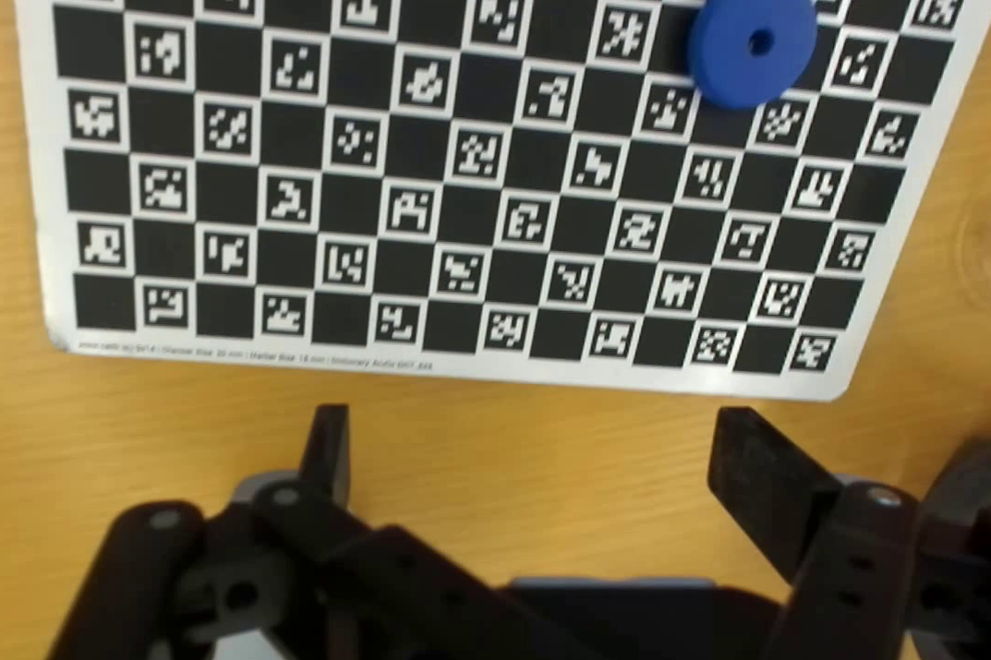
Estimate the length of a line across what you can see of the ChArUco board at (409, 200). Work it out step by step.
True size ≈ 30.0 cm
Edge pixels: (33, 200), (919, 200)
Size in pixels = 919 − 33 = 886 px
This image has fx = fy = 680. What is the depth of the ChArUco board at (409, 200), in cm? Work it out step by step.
Distance = focal length × true size / size in pixels = 680 × 30.0 / 886 = 23.0 cm
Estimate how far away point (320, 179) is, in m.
0.22
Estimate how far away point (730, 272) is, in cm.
24.4
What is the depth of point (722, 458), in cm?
15.5
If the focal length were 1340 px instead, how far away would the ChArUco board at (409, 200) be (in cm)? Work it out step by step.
Distance = focal length × true size / size in pixels = 1340 × 30.0 / 886 = 45.4 cm
